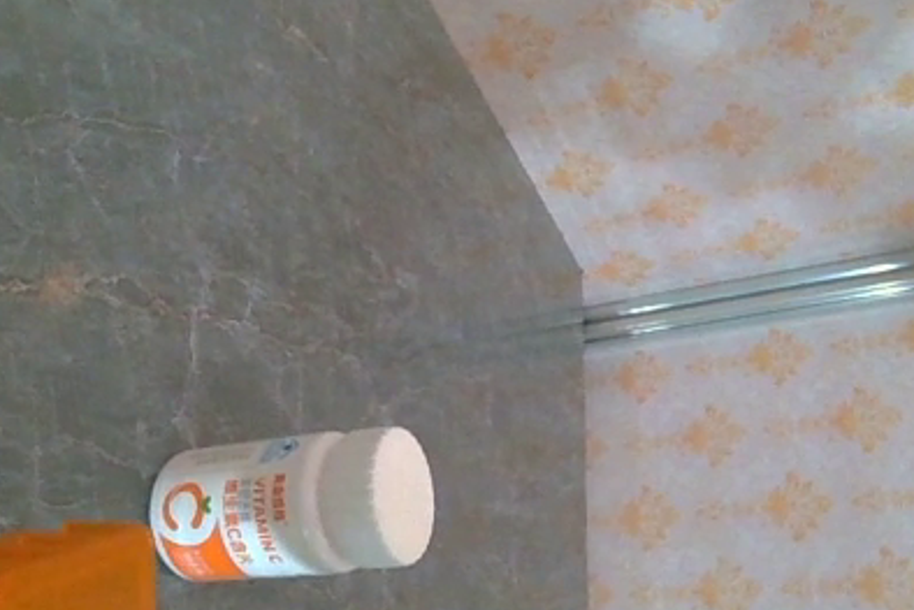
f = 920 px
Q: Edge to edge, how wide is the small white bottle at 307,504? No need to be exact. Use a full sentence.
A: The true width of the small white bottle at 307,504 is 41 millimeters.
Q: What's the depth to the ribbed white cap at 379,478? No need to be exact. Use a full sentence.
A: Along the camera's viewing axis, the ribbed white cap at 379,478 is 256 millimeters out.
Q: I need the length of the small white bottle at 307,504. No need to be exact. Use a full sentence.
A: A ruler laid along the small white bottle at 307,504 would read about 90 millimeters.
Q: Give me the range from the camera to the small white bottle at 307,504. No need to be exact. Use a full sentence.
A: The small white bottle at 307,504 appears at a camera distance of 261 millimeters.
